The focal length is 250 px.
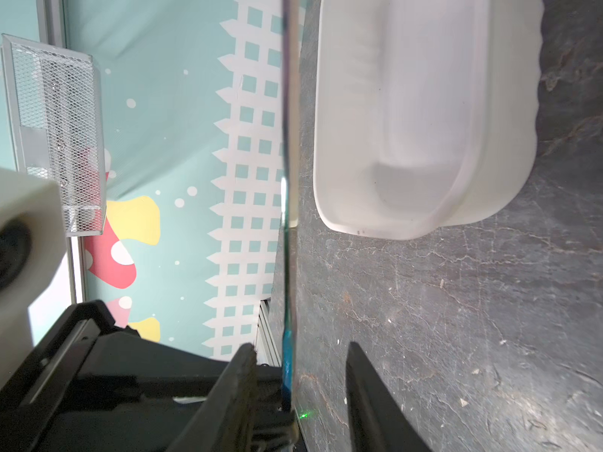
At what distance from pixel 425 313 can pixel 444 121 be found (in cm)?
13.9

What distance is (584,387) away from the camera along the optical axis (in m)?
0.12

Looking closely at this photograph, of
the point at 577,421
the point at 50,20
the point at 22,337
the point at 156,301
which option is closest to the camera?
the point at 22,337

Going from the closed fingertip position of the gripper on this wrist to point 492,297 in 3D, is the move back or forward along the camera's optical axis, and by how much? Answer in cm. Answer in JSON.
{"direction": "forward", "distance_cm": 6.1}

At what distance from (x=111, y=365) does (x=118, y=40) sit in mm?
578

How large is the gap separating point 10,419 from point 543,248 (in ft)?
0.76

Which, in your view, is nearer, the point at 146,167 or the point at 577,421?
the point at 577,421

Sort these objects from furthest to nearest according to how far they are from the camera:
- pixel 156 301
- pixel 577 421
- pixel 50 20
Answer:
pixel 156 301 > pixel 50 20 > pixel 577 421

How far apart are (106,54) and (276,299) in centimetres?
56.0

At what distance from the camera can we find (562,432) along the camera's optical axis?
127 millimetres

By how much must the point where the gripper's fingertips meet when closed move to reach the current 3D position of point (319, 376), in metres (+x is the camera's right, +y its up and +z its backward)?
(0.027, -0.157, -0.279)

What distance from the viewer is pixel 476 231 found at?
0.17m

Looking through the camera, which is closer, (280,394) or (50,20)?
(280,394)

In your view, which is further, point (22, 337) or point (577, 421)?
point (577, 421)

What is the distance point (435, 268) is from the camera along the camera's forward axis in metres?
0.20

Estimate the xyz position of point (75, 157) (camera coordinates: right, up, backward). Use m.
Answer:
(-0.416, 0.119, -0.460)

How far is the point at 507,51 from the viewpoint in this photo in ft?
0.35

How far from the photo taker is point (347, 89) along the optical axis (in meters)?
0.25

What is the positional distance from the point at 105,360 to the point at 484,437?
21.2 centimetres

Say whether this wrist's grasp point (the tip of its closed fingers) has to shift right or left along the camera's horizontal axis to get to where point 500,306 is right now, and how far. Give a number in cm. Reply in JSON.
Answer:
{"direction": "right", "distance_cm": 12.0}

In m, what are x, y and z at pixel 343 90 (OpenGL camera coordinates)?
(0.042, 0.127, -0.246)

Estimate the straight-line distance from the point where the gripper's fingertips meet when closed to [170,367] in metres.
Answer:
0.05

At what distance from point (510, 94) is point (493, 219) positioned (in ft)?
0.24

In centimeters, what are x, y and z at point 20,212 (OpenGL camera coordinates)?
(-6.6, 0.3, -5.9)

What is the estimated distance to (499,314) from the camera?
0.504 feet

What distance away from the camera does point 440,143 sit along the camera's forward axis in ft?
0.62

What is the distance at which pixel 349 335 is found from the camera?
303 mm
